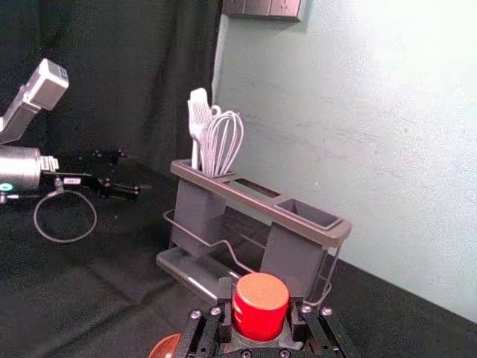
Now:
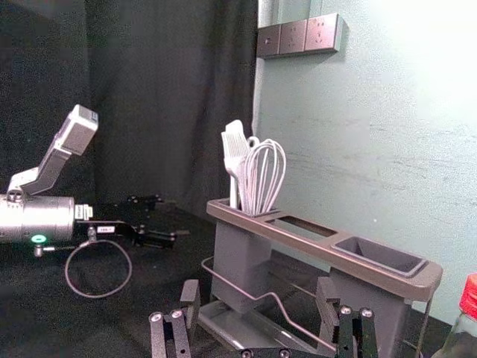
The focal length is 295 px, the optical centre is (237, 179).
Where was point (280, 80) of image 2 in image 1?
[243, 42]
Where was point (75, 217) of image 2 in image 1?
[42, 168]
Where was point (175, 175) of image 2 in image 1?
[132, 129]
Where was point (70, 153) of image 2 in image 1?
[39, 107]
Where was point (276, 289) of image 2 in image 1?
[228, 238]
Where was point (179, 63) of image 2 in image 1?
[141, 10]
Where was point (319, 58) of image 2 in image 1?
[282, 25]
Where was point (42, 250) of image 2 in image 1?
[6, 197]
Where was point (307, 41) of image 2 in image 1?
[272, 5]
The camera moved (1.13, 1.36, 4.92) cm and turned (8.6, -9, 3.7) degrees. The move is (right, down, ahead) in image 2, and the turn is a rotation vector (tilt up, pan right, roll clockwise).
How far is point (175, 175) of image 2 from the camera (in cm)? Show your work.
In image 1: (132, 129)
Lens distortion: small
Without the rotation = (132, 129) rotated by (-8.6, 9, -3.7) degrees = (181, 180)
Shift in x = 181 - 175 = 6 px, too small to triangulate
Estimated depth ~ 93.3 cm
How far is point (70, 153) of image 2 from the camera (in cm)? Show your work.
In image 1: (39, 107)
Lens distortion: small
Without the rotation = (39, 107) rotated by (-8.6, 9, -3.7) degrees = (101, 167)
Shift in x = 101 - 70 = 31 px
Pixels from centre = 101 - 237 = -136 px
Depth = (focal length * move right - pixels from centre * move ahead) / shift = (295 * 1.13 - (-136) * 4.92) / 31 = (333.35 - (-669.12)) / 31 = 1002.47 / 31 = 32.3 cm
